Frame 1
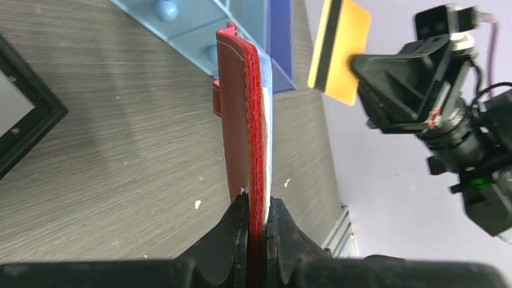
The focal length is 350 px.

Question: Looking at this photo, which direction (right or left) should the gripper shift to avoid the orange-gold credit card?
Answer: Left

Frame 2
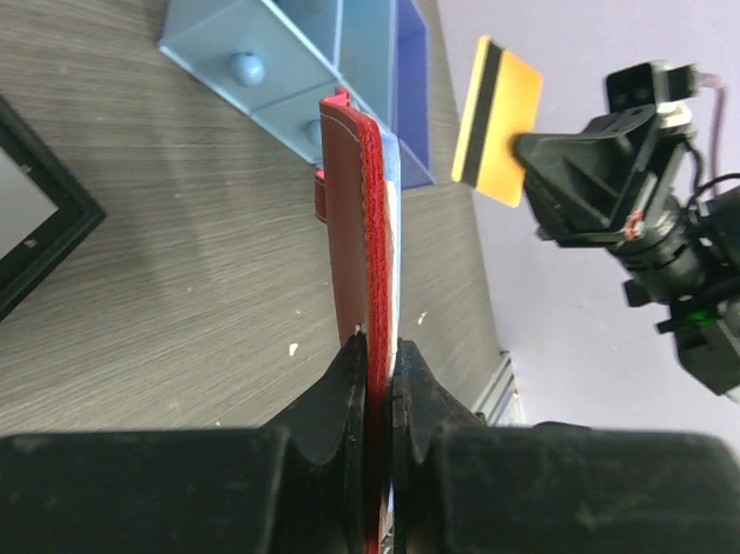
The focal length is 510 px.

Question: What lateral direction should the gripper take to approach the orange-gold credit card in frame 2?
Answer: Right

